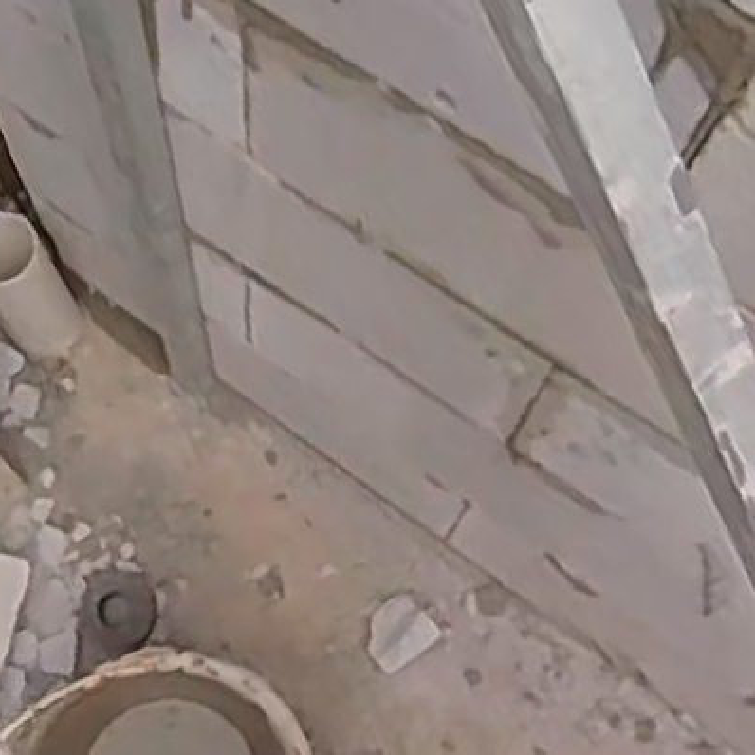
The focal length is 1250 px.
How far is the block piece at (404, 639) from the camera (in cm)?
140.4
